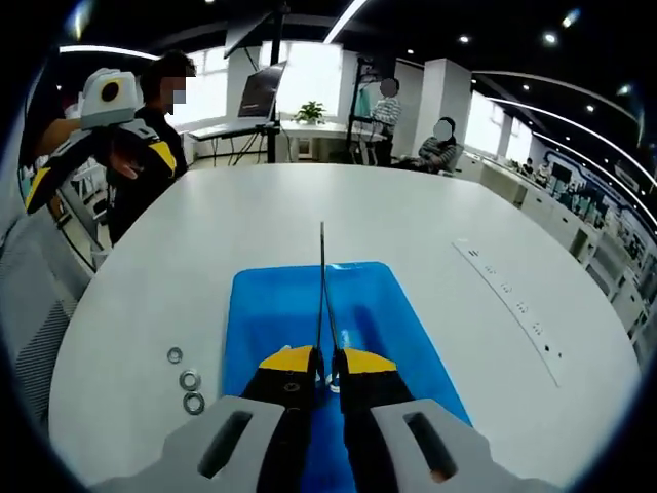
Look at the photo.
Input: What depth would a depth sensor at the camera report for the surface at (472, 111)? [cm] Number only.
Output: 330
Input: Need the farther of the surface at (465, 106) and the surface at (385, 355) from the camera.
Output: surface at (465, 106)
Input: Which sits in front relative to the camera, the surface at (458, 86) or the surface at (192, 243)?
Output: surface at (192, 243)
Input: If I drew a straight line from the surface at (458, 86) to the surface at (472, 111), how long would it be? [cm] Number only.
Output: 107
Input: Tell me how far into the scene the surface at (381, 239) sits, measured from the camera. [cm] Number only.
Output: 30
